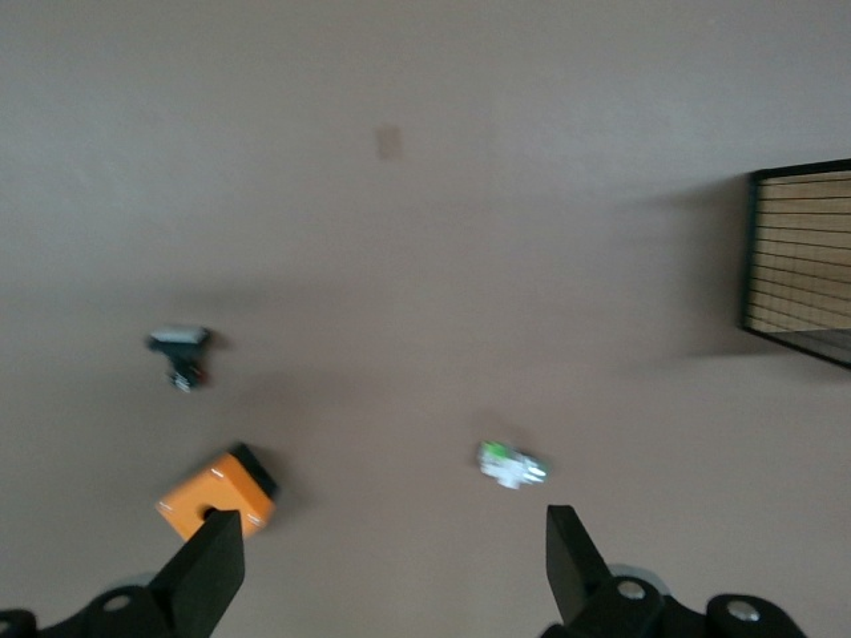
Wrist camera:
Give me the fingertip distance to the green cap at (512,467).
a: 15.1 in
b: 28.9 in
a
Estimate the left/right move needed to align the gripper with the orange block at (213,495).
a: left 7.9 in
b: right 7.9 in
a
Tell the distance of the fingers tips to the white cap at (180,348).
a: 94.6 in
b: 16.0 in
c: 52.3 in
d: 28.9 in
b
how far forward along the tool axis is the orange block at (213,495) relative to the finger tips
a: 6.0 in
b: 12.7 in
c: 1.3 in
d: 2.8 in
b
